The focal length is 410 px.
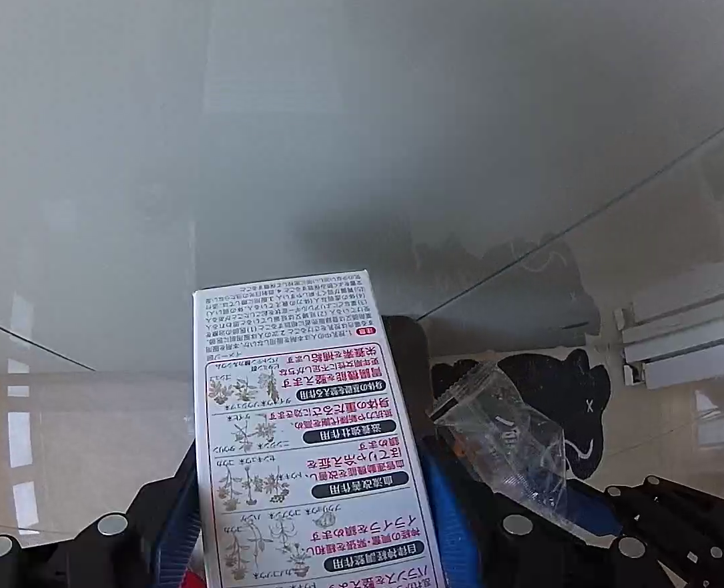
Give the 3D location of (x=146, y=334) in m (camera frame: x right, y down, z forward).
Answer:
(-0.198, 0.034, 0.341)

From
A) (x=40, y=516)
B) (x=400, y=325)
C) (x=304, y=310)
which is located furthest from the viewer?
(x=40, y=516)

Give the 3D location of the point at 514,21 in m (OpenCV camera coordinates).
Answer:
(0.038, -0.066, 0.078)

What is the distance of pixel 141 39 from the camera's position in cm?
7.0

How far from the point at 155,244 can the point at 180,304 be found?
105 mm

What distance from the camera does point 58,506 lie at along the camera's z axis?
0.475 m

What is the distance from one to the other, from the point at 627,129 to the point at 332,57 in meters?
0.107

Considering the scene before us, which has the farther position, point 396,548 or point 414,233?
point 414,233

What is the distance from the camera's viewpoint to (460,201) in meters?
0.172

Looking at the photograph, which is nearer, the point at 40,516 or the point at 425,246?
the point at 425,246

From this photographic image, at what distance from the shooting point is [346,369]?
111 mm

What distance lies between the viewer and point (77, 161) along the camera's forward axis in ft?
0.341

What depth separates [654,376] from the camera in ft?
2.797

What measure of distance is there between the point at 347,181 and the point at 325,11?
0.078 meters

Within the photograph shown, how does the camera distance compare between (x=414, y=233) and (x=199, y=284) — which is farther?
(x=199, y=284)

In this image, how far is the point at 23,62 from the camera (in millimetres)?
60

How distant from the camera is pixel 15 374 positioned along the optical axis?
0.508 m

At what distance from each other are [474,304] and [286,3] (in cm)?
31.9

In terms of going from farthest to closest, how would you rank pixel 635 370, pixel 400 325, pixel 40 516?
pixel 635 370 → pixel 40 516 → pixel 400 325

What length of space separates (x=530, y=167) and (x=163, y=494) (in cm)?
16.1

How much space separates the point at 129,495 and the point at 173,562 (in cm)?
62.8

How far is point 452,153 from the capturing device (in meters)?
0.136

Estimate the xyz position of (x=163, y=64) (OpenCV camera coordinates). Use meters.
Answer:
(-0.045, -0.057, 0.080)
